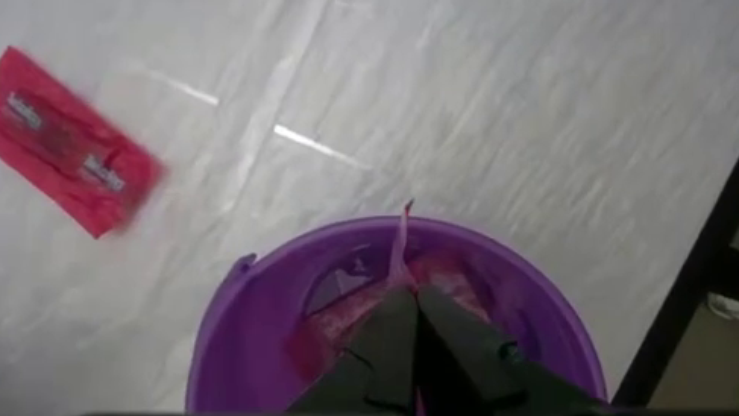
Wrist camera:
| spatial distance the table at (x=314, y=141) to the slightly motion-smeared red packet at (x=55, y=141) | 15.0 cm. |
| sensor-to-table at (x=314, y=141) distance | 28.2 cm. |
| distance camera to the slightly motion-smeared red packet at (x=55, y=141) | 28.1 cm. |
| pixel (x=137, y=372) depth value | 28.7 cm. |
| pixel (x=26, y=283) depth | 28.5 cm. |
